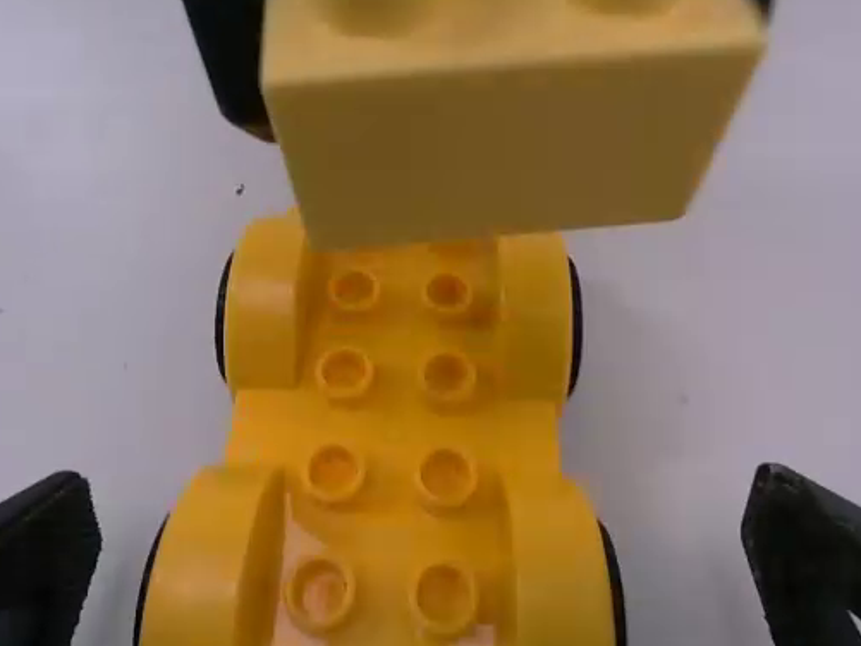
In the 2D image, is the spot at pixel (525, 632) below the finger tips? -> yes
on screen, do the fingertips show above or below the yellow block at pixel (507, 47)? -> below
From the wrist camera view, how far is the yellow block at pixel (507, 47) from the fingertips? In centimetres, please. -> 7.0
